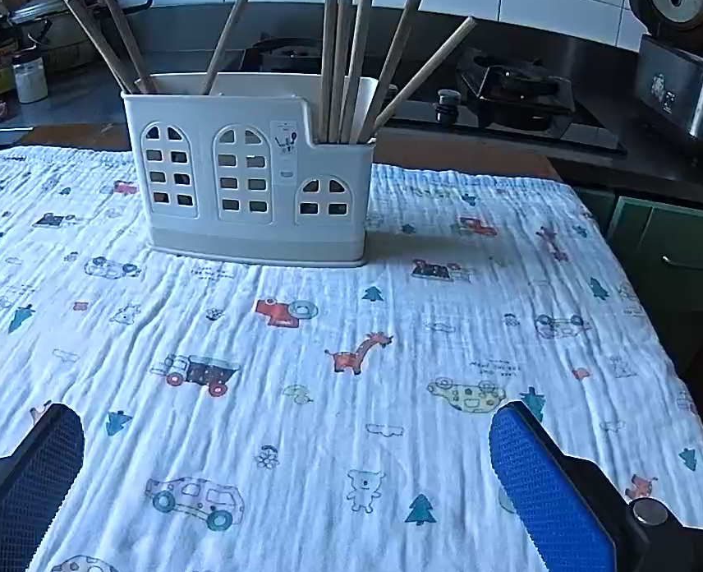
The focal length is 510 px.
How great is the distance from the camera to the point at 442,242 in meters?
0.459

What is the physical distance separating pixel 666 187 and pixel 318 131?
67.2cm

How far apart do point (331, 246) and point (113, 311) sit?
17.9 centimetres

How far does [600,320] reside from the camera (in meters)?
0.388

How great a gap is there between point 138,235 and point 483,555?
385 millimetres

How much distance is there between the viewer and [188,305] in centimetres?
36.6

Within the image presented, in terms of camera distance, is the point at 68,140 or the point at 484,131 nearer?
the point at 68,140

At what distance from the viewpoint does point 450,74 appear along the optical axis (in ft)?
3.332

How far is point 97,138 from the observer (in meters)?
0.625

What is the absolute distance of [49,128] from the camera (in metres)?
0.661

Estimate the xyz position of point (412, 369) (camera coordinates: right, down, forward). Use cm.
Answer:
(4.1, 5.4, 32.8)

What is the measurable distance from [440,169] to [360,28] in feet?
1.105

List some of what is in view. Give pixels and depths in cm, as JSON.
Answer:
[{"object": "printed cloth", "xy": [284, 407], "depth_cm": 29.7}, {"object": "white utensil caddy", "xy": [250, 171], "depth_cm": 36.4}]

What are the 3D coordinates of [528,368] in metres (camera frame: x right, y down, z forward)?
(0.125, 0.058, 0.337)

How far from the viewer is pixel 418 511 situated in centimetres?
25.0

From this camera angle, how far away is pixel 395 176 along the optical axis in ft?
1.834

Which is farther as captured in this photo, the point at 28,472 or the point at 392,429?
the point at 392,429

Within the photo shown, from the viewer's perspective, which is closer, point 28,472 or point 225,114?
point 28,472
